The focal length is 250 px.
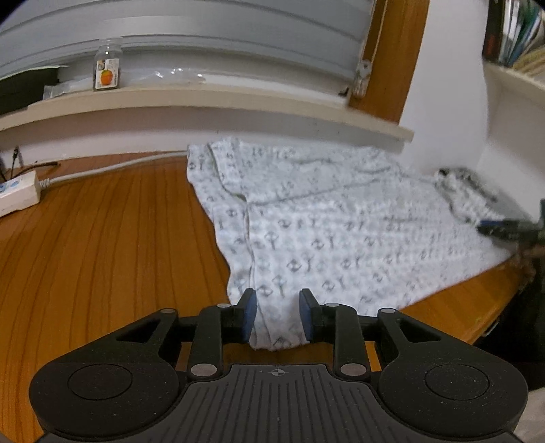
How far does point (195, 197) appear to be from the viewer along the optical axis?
27.8cm

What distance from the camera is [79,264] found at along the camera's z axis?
0.163 metres

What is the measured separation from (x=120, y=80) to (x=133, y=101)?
62 millimetres

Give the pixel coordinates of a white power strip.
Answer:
(17,193)

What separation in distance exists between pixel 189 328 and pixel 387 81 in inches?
22.23

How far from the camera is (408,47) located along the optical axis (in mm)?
387

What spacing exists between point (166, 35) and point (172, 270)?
382 millimetres

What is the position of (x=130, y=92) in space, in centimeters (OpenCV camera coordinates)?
(-19.9, -18.7, 26.5)

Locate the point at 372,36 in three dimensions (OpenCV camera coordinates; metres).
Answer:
(0.212, -0.432, 0.415)

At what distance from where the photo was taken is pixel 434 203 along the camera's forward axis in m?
0.431

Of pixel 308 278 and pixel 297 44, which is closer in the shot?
pixel 308 278

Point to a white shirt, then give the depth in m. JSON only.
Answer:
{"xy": [324, 222], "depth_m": 0.245}

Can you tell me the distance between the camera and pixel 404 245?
0.269m

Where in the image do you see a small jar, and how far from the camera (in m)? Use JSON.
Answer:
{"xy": [107, 70], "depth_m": 0.239}

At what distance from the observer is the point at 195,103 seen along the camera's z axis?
31.7 centimetres

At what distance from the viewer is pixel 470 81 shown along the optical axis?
51.0 cm

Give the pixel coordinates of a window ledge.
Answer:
(204, 99)

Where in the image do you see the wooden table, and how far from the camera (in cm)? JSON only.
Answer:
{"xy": [102, 256], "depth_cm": 17.8}

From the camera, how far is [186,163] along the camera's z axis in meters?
0.350

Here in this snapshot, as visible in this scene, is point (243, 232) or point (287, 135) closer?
point (243, 232)

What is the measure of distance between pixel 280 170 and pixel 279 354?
0.905 feet
